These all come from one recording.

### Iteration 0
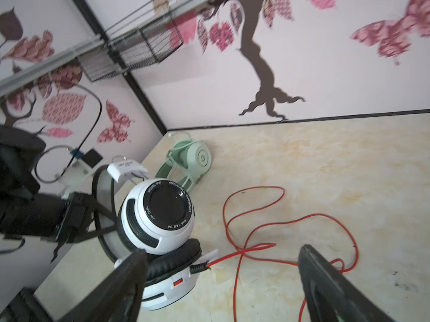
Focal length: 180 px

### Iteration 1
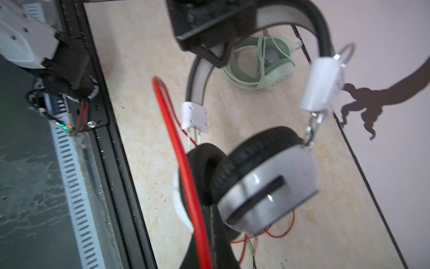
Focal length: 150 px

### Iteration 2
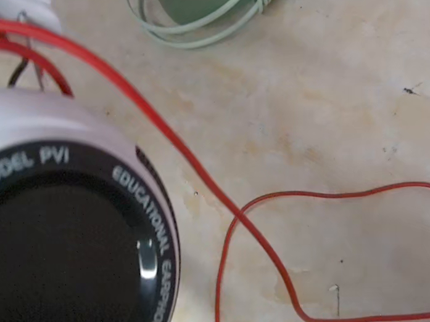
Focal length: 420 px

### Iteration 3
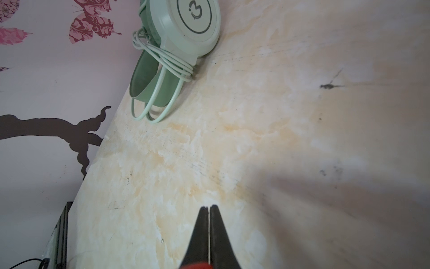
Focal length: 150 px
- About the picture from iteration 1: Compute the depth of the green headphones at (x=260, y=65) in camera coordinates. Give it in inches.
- Approximately 17.9 inches.
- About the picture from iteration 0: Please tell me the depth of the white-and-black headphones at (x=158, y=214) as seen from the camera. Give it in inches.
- Approximately 8.8 inches.
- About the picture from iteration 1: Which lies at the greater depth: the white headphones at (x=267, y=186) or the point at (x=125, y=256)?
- The point at (x=125, y=256).
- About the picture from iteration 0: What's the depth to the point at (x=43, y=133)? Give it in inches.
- Approximately 24.3 inches.
